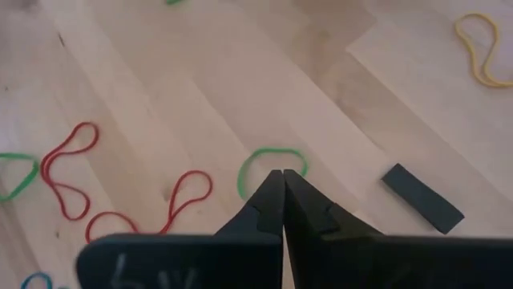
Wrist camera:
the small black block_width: 2 cm
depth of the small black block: 21 cm
